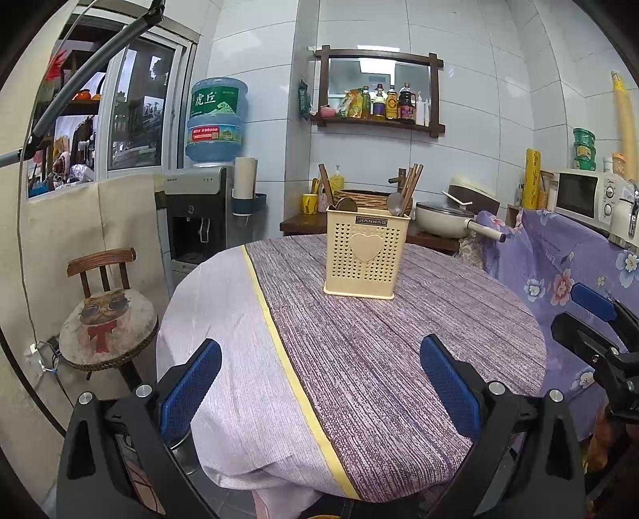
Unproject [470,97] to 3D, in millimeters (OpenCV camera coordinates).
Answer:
(912, -1036, 1002)

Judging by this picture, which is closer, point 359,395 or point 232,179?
point 359,395

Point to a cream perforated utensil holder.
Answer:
(366, 253)

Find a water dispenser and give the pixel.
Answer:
(199, 208)

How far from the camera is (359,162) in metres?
1.322

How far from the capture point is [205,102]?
745mm

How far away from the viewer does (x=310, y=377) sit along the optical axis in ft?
0.844

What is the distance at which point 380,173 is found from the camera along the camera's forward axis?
131.8cm

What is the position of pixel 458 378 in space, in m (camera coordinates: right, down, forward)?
(0.049, 0.039, 0.070)

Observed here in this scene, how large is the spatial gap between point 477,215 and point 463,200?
0.465 feet

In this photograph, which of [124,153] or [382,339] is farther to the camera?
[124,153]

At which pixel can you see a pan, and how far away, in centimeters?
(443, 223), 91.0 centimeters

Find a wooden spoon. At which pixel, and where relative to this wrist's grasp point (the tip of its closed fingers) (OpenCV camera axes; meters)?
[346, 205], offset (0.048, -0.149, 0.301)

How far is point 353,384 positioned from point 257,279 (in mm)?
312

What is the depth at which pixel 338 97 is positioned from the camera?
1204 millimetres

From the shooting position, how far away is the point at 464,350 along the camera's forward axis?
299 mm

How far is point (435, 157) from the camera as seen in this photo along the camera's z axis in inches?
47.67

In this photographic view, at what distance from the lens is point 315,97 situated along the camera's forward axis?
1.207m

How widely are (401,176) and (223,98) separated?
969 millimetres

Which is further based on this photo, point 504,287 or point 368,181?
point 368,181

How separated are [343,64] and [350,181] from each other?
0.777 m

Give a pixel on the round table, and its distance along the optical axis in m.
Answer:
[399, 379], 0.256 m

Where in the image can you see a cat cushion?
(106, 323)
